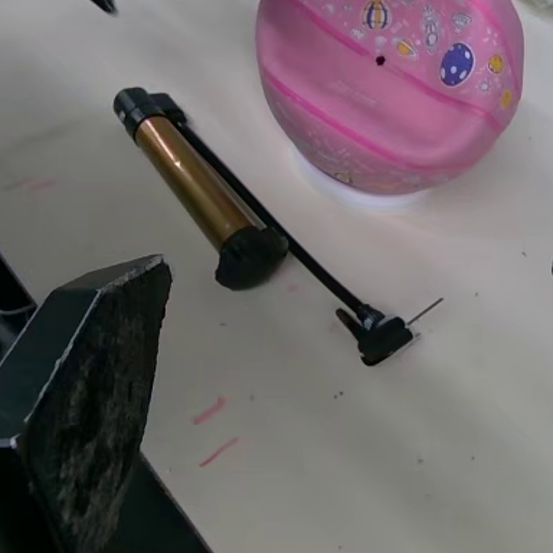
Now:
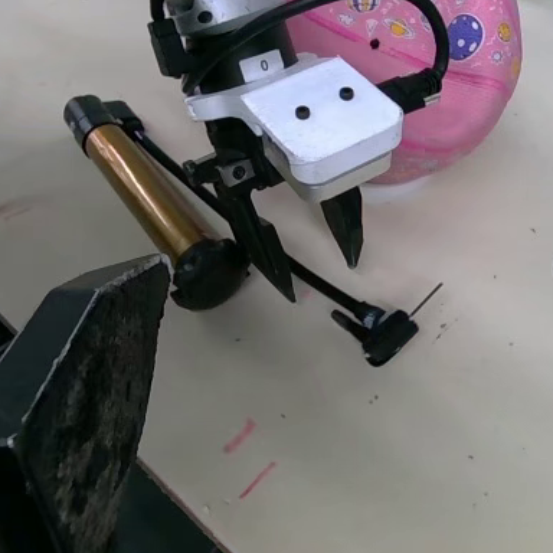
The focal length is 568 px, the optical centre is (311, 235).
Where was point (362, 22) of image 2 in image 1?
[372, 38]
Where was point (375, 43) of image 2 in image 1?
[380, 60]
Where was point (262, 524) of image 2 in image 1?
[214, 491]
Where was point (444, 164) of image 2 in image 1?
[435, 182]
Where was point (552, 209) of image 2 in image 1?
[545, 235]
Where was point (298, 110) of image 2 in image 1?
moved
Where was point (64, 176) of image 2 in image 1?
[88, 156]
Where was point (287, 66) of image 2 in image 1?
moved
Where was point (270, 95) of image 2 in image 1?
moved
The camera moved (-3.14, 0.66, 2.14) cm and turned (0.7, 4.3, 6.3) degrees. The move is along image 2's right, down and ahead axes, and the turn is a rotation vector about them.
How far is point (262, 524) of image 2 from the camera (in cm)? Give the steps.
In image 1: (214, 491)
Lens distortion: small
With the camera's turn undone = (214, 491) rotated by (-0.7, -4.3, -6.3) degrees = (199, 515)
Parallax in x = 199 - 262 = -63 px
Pixels from centre = 199 - 311 = -112 px
Depth = (focal length · move right - pixels from centre · move ahead) / parallax = (568 · (-3.14) - (-112) · 2.14) / (-63) = (-1783.52 - (-239.68)) / (-63) = -1543.84 / (-63) = 24.5 cm
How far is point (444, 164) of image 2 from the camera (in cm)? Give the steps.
In image 1: (435, 182)
Lens distortion: small
With the camera's turn undone = (435, 182) rotated by (-0.7, -4.3, -6.3) degrees = (385, 179)
Parallax in x = 385 - 444 = -59 px
Pixels from centre = 385 - 311 = 74 px
Depth = (focal length · move right - pixels from centre · move ahead) / parallax = (568 · (-3.14) - 74 · 2.14) / (-59) = (-1783.52 - 158.36) / (-59) = -1941.88 / (-59) = 32.9 cm
